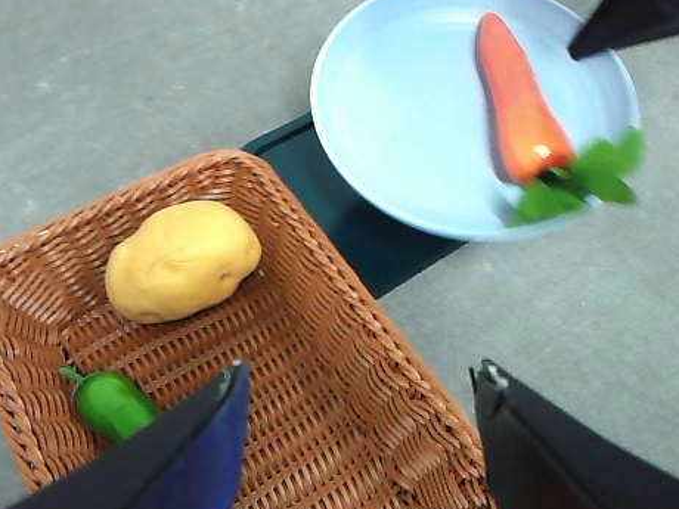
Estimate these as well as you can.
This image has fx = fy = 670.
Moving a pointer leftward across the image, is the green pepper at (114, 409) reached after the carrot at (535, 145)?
Yes
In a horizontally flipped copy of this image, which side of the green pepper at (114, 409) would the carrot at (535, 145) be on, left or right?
Left
